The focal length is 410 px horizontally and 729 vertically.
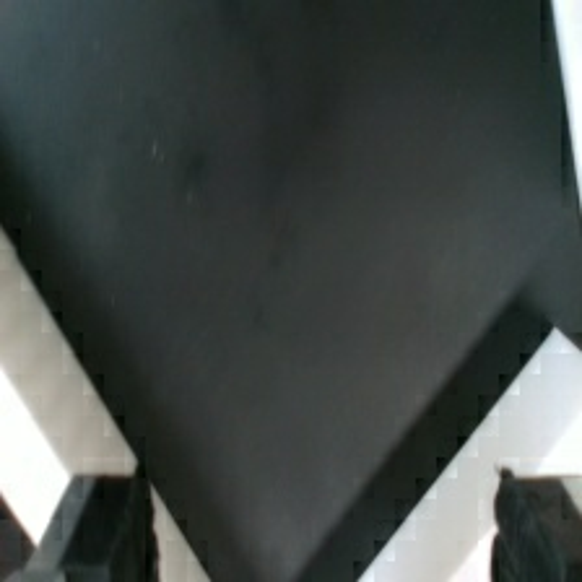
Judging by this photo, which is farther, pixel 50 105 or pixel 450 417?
pixel 450 417

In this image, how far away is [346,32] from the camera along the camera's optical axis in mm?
149

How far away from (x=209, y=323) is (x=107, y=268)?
0.04 m

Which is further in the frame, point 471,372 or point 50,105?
point 471,372

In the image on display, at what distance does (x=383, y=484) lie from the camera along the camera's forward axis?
0.584 feet

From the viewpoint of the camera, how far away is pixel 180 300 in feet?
0.53

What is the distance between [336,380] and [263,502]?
4.4 cm

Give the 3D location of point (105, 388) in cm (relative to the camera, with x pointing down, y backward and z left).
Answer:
(2.3, -16.7, 7.7)

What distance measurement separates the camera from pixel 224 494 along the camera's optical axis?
6.94 inches

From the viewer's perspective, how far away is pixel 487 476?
16.4 centimetres

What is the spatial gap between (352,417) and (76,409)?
0.351 feet

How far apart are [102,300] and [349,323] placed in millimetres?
98

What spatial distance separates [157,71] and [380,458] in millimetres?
124

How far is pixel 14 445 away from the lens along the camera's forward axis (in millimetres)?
135

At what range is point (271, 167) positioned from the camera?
0.510 ft

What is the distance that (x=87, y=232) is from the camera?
15.7 centimetres

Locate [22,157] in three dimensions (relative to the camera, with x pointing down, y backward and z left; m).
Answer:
(-0.027, -0.152, 0.101)

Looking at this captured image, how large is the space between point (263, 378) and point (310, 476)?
0.03m

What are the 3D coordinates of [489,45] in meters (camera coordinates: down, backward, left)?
(-0.050, -0.152, -0.072)

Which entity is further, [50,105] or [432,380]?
[432,380]

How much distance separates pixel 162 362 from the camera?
6.53 inches
